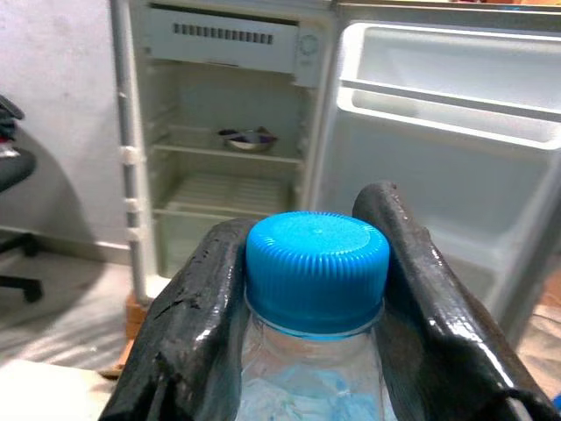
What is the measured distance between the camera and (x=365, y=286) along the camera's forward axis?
6.7 cm

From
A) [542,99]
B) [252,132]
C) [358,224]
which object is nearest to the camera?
[358,224]

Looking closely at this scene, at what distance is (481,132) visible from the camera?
0.511 m

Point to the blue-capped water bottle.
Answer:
(316, 272)

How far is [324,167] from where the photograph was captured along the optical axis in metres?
0.650

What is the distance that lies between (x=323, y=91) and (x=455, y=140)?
263 millimetres

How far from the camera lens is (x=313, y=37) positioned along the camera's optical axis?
0.750m

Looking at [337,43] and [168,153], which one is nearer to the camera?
[337,43]

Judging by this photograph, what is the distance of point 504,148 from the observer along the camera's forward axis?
50.8 cm

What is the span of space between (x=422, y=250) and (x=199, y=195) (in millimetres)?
949

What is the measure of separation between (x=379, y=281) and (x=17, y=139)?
1.520 metres

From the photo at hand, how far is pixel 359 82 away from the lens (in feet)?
1.920

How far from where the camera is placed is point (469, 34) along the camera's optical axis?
1.754 feet

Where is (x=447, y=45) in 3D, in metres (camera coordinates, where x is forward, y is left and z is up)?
(0.555, -0.267, 0.255)

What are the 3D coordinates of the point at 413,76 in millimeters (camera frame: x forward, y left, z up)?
(593, -227, 218)

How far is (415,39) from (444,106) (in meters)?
0.134

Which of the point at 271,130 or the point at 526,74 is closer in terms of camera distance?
the point at 526,74

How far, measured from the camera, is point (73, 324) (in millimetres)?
1125
